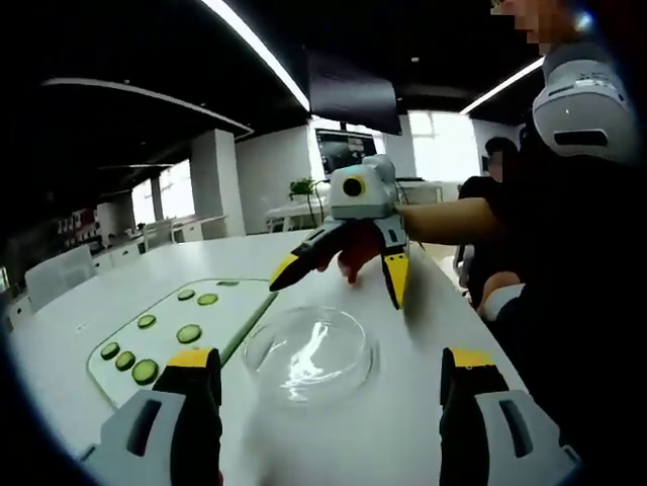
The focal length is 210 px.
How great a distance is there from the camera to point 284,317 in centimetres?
23.5

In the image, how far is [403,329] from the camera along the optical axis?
18.9cm

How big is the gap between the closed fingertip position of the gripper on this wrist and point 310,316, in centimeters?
11.4

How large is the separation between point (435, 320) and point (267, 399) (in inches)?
6.74

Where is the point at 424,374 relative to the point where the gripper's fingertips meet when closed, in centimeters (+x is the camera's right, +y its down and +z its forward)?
(7.2, 4.4, 0.5)

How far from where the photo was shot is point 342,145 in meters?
0.900

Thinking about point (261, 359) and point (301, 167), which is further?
point (301, 167)

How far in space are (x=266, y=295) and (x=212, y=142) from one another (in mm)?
4529

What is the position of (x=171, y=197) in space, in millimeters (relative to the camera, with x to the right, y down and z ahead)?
(-4267, -1322, 4450)

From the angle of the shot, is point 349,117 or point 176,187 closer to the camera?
point 349,117

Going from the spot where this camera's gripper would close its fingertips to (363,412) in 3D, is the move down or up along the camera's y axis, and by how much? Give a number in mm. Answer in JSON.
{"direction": "down", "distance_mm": 56}

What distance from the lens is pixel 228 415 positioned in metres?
0.102

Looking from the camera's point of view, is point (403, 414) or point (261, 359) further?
point (261, 359)

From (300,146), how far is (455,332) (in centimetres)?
494.3

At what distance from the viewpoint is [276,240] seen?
663 mm

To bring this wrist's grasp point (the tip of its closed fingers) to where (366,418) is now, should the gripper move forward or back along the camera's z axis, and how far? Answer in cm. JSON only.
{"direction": "back", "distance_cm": 2.3}

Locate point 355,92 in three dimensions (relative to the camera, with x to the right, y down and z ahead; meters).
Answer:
(0.111, -0.699, 0.781)

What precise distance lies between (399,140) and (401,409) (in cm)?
503.5

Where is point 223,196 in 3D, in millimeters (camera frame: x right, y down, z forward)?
(-2137, -1008, 3823)

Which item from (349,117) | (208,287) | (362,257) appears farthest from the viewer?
(349,117)

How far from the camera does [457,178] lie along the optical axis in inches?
163.27

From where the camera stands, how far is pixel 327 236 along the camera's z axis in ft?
0.870

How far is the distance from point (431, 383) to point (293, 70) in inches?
136.40

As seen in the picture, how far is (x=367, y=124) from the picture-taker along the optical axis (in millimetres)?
862

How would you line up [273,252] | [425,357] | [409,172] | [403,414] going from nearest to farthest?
[403,414], [425,357], [273,252], [409,172]

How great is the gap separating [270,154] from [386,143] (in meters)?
2.678

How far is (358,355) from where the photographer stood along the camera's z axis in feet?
0.534
